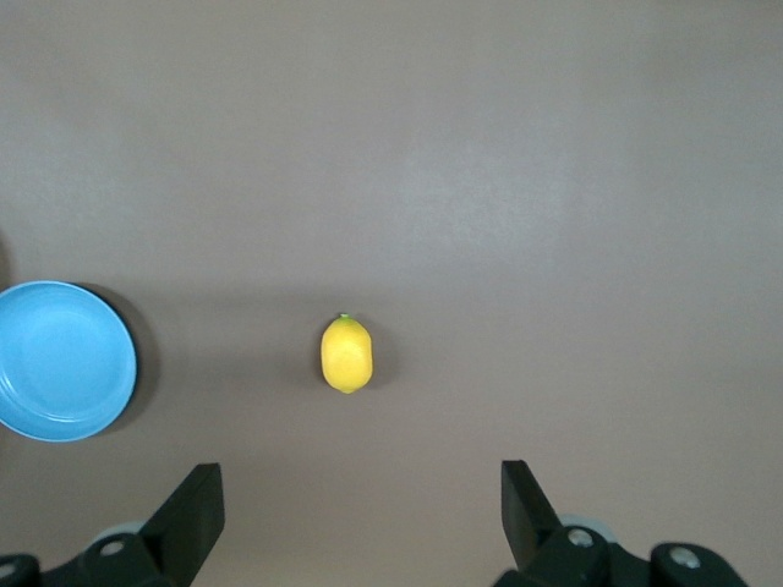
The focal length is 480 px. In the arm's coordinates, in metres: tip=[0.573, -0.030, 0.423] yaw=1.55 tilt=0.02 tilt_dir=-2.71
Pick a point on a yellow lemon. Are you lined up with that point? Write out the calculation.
Yellow lemon: at (346, 343)
Where the gripper would land: (385, 310)
Offset right in the picture: about -0.042 m
Offset up in the picture: about -0.029 m
Picture right, in the arm's axes = (cos(yaw), sin(yaw)) = (cos(1.55), sin(1.55)) = (0.021, 1.000)
Picture up, in the arm's axes = (-sin(yaw), cos(yaw)) = (-1.000, 0.021)
Move = offset right * picture right + offset up * picture up = -0.042 * (0.021, 1.000) + (-0.029) * (-1.000, 0.021) = (0.028, -0.043) m
Goal = tip + move = (0.573, -0.030) + (0.028, -0.043) = (0.601, -0.073) m
Distance to move = sqrt(0.028^2 + (-0.043)^2) = 0.051 m
Lined up (within 0.02 m)? 0.051 >= 0.02, so no
